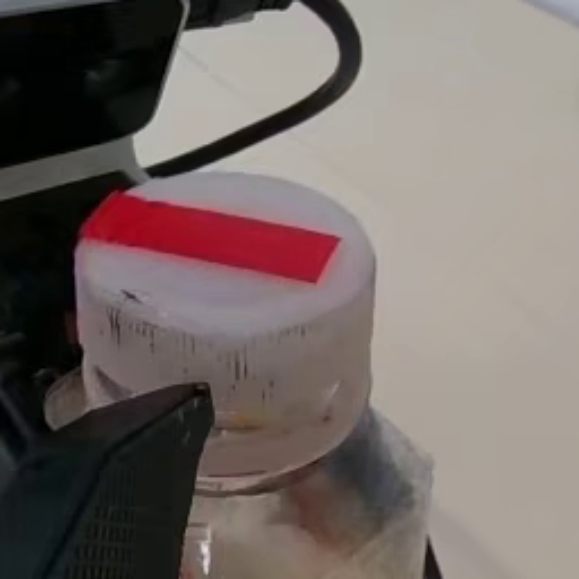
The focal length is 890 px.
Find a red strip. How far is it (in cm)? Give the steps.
Pixel: (218, 236)
Edge pixels: (94, 214), (330, 260)
Span in pixels = sqrt((330 - 94)^2 + (260 - 214)^2) = 240 px
True span: about 3.7 cm
Distance from the camera = focal length * true span / span in pixels = 890 * 3.7 / 240 = 13.7 cm
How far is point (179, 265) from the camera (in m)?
0.124
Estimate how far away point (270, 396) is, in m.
0.121
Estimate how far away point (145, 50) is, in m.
0.147
